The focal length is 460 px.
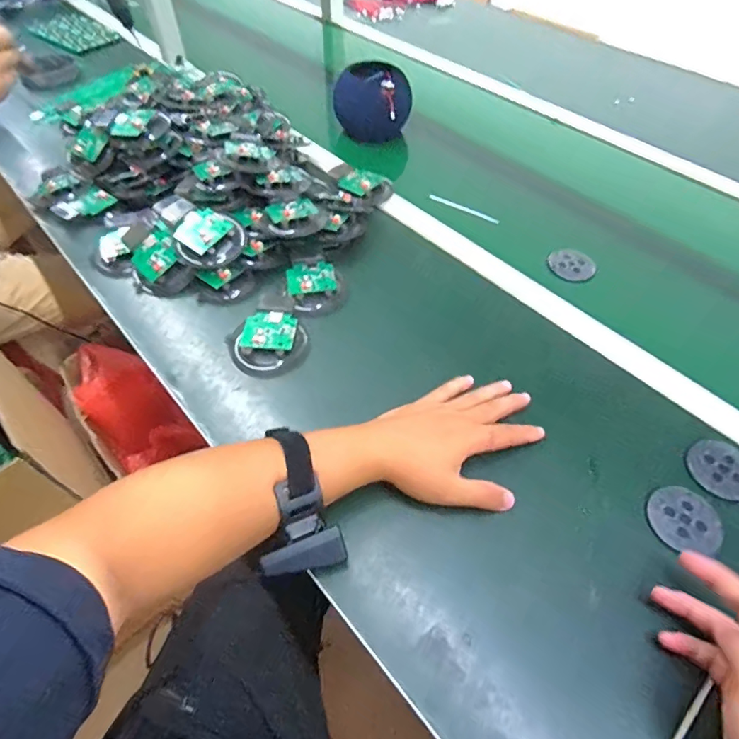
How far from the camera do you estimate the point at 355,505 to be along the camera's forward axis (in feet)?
1.417

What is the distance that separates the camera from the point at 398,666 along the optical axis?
360 millimetres

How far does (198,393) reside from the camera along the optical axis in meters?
0.509

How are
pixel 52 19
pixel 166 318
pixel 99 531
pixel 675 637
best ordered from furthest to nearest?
pixel 52 19
pixel 166 318
pixel 675 637
pixel 99 531

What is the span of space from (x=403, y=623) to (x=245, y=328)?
354 millimetres

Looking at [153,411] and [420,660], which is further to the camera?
[153,411]

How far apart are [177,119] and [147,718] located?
0.782 metres

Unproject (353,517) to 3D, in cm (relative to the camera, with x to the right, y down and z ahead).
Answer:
(-1.5, 13.6, 42.8)

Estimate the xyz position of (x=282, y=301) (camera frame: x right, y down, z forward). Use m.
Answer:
(-0.109, -0.085, 0.579)

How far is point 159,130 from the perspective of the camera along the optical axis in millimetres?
703

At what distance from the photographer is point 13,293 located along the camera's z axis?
89.5cm

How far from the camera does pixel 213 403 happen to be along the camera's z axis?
50.3cm

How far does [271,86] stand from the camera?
225.7 centimetres

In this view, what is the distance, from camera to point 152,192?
2.251 feet

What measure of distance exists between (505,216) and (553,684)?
829 mm

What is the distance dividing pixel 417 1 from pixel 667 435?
1.324 metres

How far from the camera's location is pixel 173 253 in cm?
59.8

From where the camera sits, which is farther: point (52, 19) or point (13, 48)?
point (52, 19)

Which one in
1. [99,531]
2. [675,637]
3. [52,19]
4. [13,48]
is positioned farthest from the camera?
[52,19]

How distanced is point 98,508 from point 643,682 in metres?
0.429

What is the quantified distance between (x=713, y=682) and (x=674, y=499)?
0.485ft

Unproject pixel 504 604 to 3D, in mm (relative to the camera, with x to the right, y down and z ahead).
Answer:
(114, 199, 393)

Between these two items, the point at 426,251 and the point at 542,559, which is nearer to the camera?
the point at 542,559
